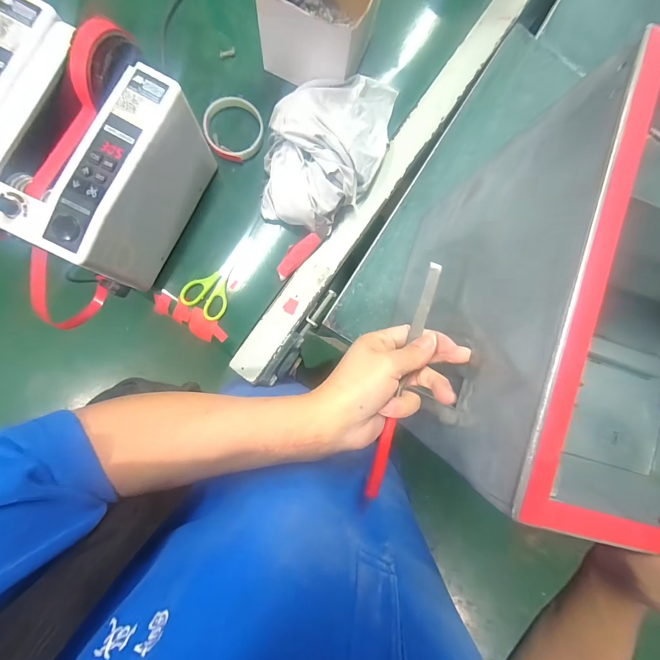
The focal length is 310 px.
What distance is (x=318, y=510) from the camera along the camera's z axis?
0.202 meters

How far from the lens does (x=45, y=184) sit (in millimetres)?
306

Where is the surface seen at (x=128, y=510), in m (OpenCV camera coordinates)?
(-0.135, 0.120, 0.209)

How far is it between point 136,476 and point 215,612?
0.320 feet

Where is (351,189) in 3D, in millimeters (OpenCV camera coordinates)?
(29, -191, 428)

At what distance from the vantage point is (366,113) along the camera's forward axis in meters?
0.448

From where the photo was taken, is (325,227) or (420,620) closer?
(420,620)

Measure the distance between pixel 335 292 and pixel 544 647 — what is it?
42.3 cm

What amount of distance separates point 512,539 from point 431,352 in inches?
55.18

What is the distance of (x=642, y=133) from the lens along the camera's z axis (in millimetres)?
187

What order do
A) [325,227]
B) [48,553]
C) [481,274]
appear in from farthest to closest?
[325,227], [481,274], [48,553]

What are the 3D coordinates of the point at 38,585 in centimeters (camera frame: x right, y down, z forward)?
(-13.8, 12.1, 14.9)

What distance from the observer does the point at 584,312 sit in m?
0.181

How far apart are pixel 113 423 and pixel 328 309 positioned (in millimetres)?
328

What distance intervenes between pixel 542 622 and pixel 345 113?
23.47 inches

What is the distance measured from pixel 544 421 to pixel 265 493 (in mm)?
177

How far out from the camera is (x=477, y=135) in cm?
50.7

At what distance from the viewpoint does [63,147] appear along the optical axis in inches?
12.33

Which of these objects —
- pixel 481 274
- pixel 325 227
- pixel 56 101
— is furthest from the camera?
pixel 325 227

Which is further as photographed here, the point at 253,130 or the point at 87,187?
the point at 253,130

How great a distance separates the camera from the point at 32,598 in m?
0.144

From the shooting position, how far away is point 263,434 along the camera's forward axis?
203mm
